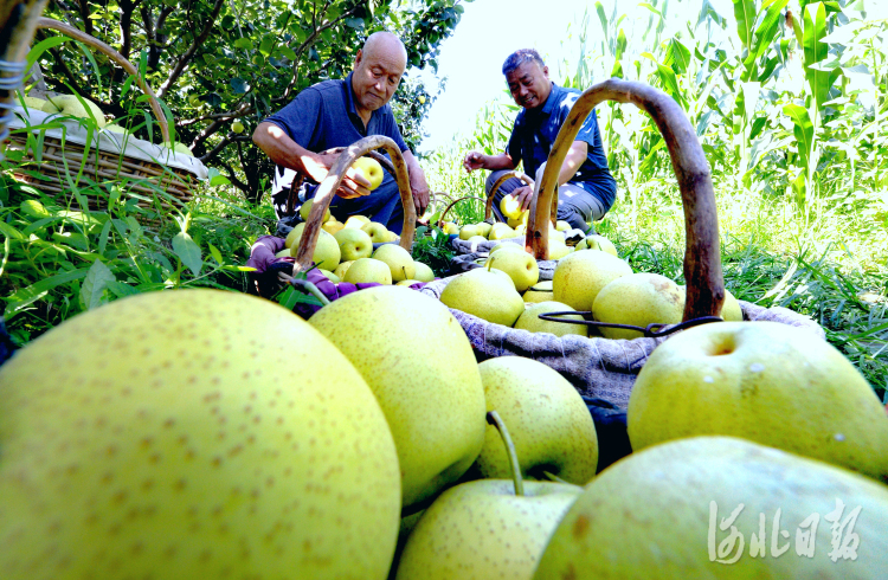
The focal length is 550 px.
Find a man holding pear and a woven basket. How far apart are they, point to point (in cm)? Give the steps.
Man holding pear: at (341, 129), depth ≈ 222.6 cm
Woven basket: at (100, 160), depth ≈ 114.7 cm
Offset across the image ≈ 48.1 cm
Depth offset = 222.6 - 114.7 = 107.9 cm
Total distance = sqrt(offset across the image^2 + depth offset^2) = sqrt(48.1^2 + 107.9^2) = 118.1 cm
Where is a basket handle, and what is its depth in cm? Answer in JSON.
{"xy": [683, 171], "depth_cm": 75.5}
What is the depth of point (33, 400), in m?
0.325
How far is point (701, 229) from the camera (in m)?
0.721
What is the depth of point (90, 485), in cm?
30.7
